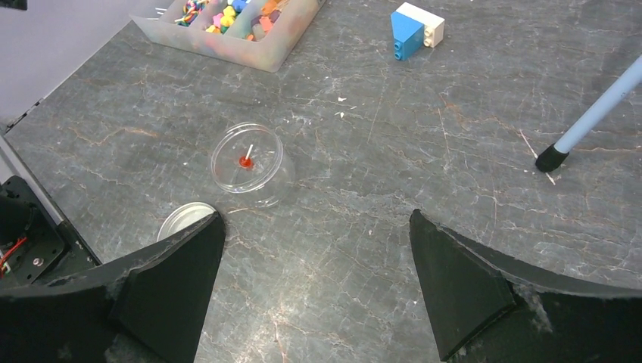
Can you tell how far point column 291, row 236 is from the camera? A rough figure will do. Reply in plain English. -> In camera coordinates, point column 291, row 236 has a depth of 36 cm.
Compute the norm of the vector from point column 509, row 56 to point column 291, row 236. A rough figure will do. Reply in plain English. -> In the real scene, point column 509, row 56 and point column 291, row 236 are separated by 34 cm, point to point.
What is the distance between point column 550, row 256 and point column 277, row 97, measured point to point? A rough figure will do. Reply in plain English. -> As the crow flies, point column 550, row 256 to point column 277, row 97 is 36 cm.
